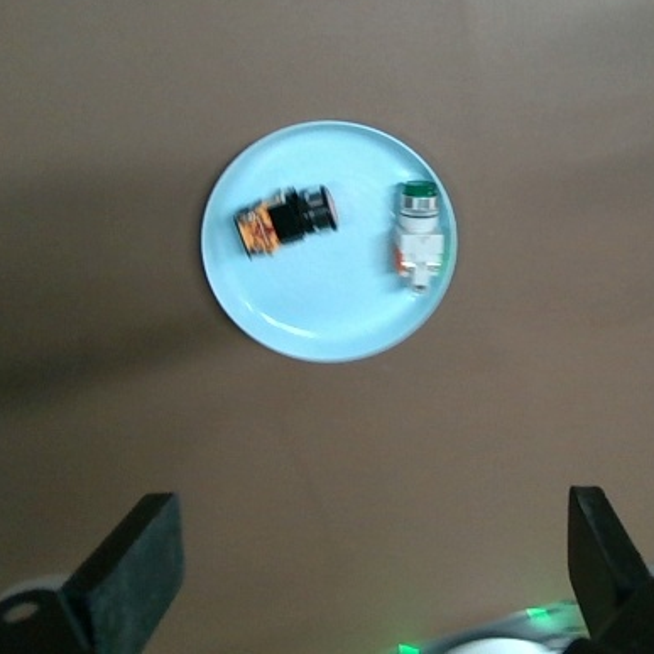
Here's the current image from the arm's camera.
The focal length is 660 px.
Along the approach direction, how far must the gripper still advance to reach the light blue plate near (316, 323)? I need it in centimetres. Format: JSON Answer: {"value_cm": 35.1}
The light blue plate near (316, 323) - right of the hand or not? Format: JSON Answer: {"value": false}
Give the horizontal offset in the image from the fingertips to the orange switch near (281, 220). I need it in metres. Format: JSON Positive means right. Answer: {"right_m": -0.090}
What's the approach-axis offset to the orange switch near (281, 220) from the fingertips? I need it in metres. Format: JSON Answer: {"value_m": 0.309}
